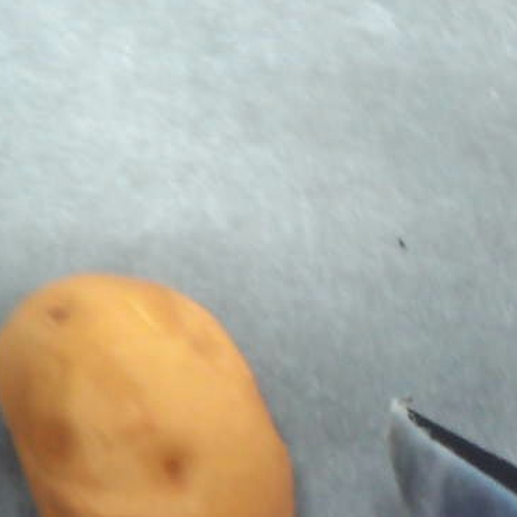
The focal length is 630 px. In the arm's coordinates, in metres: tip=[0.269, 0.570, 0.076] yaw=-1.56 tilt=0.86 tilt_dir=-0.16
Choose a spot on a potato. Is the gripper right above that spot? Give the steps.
Potato: at (143, 449)
Where the gripper would land: (181, 419)
Gap right in the image: about -0.007 m
Gap up in the image: about -0.007 m
Image right, in the arm's axes = (cos(yaw), sin(yaw)) = (cos(-1.56), sin(-1.56)) = (0.011, -1.000)
Image up, in the arm's axes = (-sin(yaw), cos(yaw)) = (1.000, 0.011)
Move = gap right * image right + gap up * image up = -0.007 * (0.011, -1.000) + (-0.007) * (1.000, 0.011) = (-0.007, 0.007) m
New position = tip + move = (0.269, 0.570) + (-0.007, 0.007) = (0.262, 0.577) m
Length of the move = sqrt((-0.007)^2 + 0.007^2) = 0.010 m
Lined up (within 0.02 m)? 0.010 < 0.02, so yes
